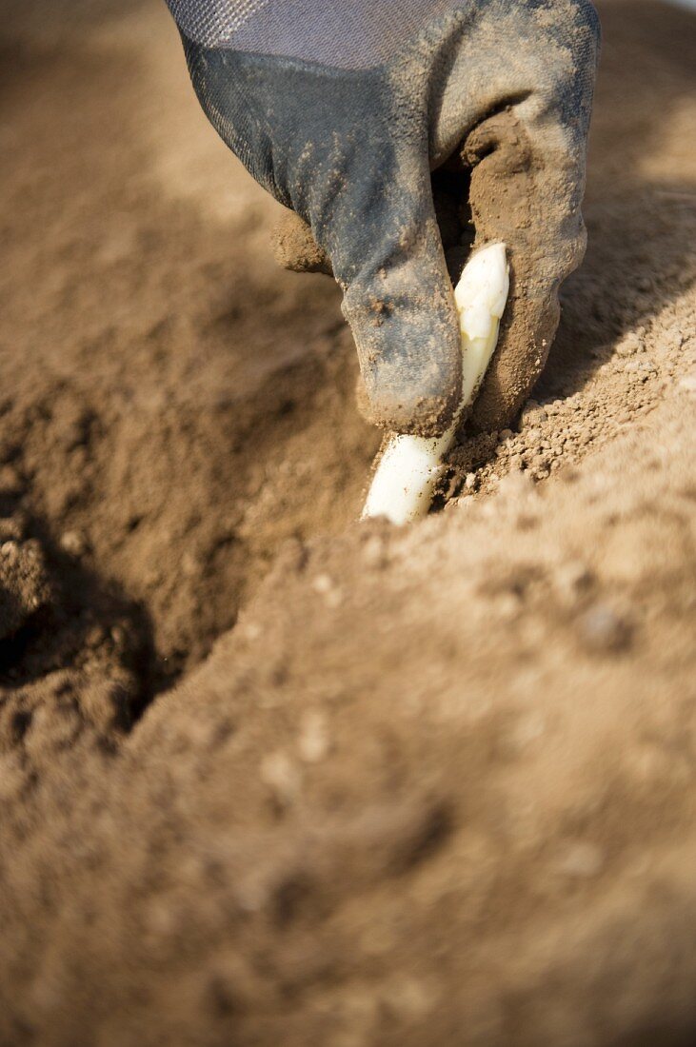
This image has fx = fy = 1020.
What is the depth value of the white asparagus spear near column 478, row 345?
12.5 inches
